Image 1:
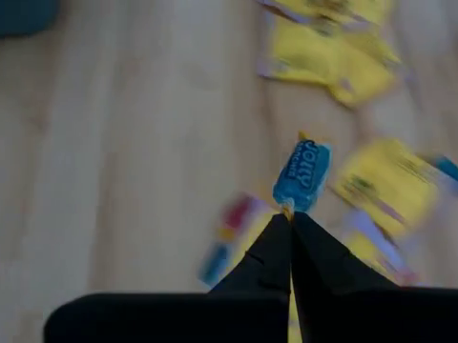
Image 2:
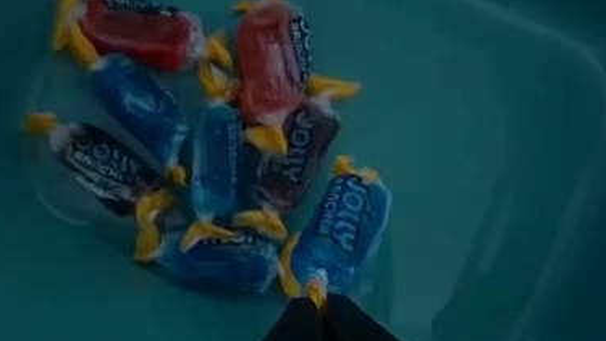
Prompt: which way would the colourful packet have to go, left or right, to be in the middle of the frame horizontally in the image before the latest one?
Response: Left.

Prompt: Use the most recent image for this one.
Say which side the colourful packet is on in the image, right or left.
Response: Left.

